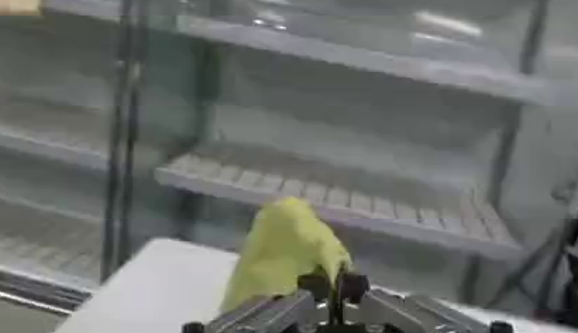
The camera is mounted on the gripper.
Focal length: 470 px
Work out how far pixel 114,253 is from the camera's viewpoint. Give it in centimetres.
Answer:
107.5 cm
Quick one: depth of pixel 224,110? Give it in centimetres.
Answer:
147.5 cm
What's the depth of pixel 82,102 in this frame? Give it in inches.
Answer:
60.7 in
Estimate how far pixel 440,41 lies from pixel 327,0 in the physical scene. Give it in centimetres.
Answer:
36.1 cm
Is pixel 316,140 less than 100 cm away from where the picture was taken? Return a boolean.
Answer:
False
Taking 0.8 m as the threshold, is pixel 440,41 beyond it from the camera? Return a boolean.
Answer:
True
